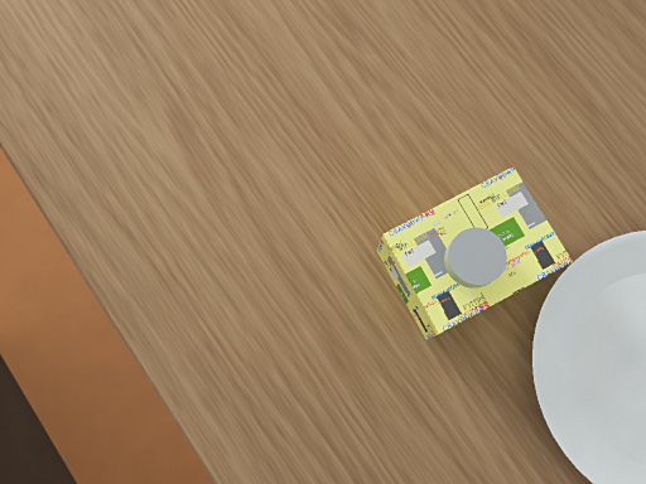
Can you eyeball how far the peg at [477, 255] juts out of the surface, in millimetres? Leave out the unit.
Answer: 11
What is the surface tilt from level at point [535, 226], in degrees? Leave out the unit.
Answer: 0
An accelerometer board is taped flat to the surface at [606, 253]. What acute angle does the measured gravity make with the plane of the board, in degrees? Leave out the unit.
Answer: 66
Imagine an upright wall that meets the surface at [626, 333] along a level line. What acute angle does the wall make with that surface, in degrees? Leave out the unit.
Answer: 90
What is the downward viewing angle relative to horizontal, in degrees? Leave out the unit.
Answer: 78
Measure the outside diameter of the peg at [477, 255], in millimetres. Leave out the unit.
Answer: 27
